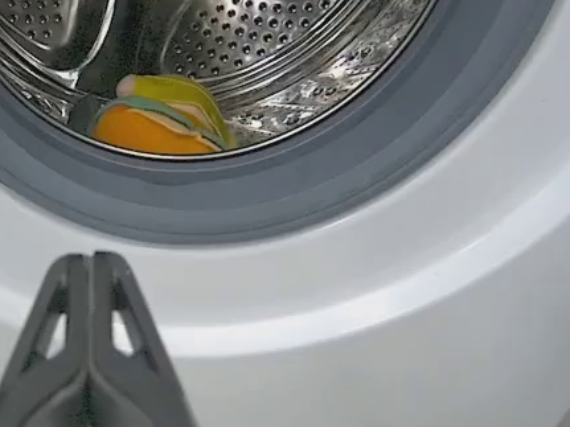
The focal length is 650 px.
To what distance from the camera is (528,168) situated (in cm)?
42.0

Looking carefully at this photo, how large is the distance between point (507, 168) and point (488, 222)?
0.118 feet

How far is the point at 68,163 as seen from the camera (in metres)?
0.399

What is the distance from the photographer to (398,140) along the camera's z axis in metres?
0.395

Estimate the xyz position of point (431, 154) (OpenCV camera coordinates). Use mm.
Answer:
(78, -34, 404)

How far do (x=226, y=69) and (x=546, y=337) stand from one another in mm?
407

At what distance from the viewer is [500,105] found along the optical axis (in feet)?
1.298

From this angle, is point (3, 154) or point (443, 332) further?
point (443, 332)

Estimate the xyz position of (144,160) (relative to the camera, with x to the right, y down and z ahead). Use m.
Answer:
(-0.102, -0.039, 0.460)

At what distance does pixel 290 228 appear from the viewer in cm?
41.5

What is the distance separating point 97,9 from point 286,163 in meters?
0.352

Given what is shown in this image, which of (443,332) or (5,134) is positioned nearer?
(5,134)

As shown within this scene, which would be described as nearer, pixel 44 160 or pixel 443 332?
pixel 44 160

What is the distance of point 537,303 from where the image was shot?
0.459 m

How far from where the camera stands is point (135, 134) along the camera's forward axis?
1.664 ft

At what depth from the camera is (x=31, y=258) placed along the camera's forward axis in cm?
38.9

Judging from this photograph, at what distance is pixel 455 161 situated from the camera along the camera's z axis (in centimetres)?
41.1

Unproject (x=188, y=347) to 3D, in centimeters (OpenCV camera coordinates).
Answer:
(-6.7, 9.1, 43.7)

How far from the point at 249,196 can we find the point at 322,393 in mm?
162

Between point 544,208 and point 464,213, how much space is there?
0.136ft

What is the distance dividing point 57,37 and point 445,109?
45.4cm
